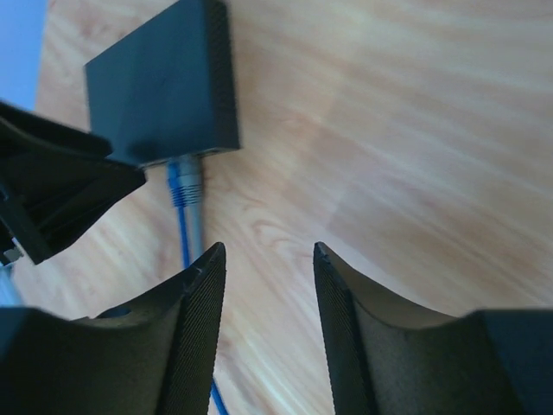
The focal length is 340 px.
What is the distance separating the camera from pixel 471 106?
0.467ft

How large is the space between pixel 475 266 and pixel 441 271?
0.015 meters

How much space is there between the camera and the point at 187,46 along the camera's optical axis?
0.211m

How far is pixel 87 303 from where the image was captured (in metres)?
0.385

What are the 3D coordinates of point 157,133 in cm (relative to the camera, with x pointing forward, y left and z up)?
(23.6, 8.1, 5.1)

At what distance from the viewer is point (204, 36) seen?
0.659ft

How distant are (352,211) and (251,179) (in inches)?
2.87

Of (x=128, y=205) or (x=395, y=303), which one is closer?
(x=395, y=303)

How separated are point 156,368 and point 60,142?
0.224 metres

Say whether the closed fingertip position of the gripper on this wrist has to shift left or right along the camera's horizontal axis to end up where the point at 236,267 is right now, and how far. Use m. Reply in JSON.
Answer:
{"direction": "left", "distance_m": 0.024}

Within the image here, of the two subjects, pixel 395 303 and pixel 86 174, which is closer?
pixel 395 303

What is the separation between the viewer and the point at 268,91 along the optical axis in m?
0.207

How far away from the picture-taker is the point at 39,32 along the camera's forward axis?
0.419 meters

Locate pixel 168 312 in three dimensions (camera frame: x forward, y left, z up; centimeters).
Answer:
(7.5, 2.3, -2.4)

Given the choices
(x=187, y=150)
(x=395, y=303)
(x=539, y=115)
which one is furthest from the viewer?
(x=187, y=150)

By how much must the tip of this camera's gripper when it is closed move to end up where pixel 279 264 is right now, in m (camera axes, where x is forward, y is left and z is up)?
(0.063, -0.005, -0.016)

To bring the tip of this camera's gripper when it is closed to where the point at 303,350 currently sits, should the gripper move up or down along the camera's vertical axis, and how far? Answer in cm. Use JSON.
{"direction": "down", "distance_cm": 6.9}

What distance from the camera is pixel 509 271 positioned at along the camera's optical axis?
0.139m

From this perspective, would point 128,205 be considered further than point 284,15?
Yes

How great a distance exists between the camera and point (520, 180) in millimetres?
134

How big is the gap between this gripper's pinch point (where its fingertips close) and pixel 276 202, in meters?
0.064

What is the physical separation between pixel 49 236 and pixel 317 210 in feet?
0.511

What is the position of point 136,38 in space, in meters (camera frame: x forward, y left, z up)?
(0.243, 0.099, 0.123)

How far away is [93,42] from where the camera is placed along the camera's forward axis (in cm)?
33.3

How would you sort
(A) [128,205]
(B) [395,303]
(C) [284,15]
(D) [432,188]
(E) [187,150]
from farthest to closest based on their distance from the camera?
(A) [128,205] → (E) [187,150] → (C) [284,15] → (D) [432,188] → (B) [395,303]

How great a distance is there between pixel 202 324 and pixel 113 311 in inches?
1.17

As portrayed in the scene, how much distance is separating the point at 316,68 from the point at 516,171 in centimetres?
11.0
